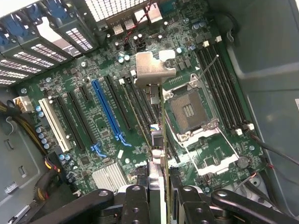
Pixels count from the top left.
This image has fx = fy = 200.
Along the viewing direction, how far away is the CPU socket at (x=189, y=110)? In millimetres, please. Answer: 310
what depth is point (x=52, y=144) at
In millimetres, please. Answer: 301
Say which is more distant from the camera: point (x=133, y=128) or point (x=293, y=7). Answer: point (x=133, y=128)
How far from the CPU socket at (x=189, y=110) is point (x=116, y=38)? In millimetres, please. Answer: 156
